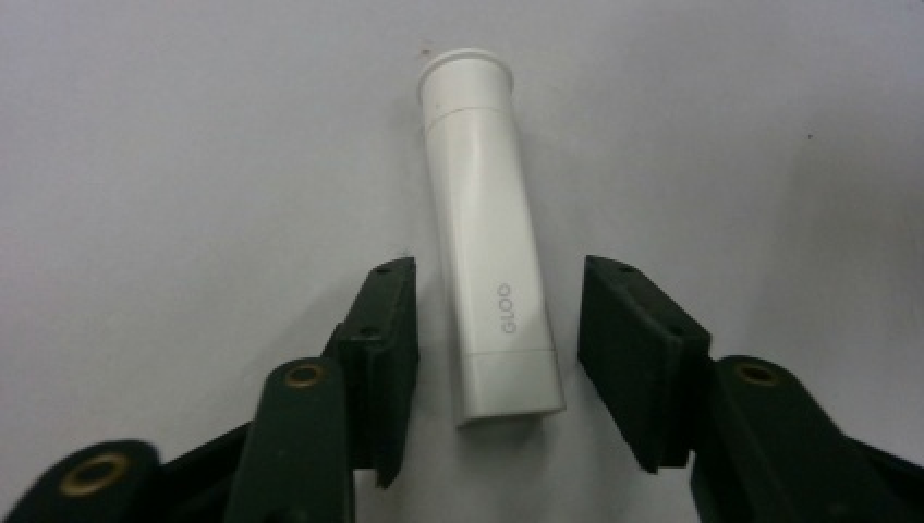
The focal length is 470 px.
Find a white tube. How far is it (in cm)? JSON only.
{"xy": [508, 367], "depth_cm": 9.2}
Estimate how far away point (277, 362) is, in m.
0.108
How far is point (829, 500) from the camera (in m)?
0.048
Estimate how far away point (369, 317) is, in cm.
7.5
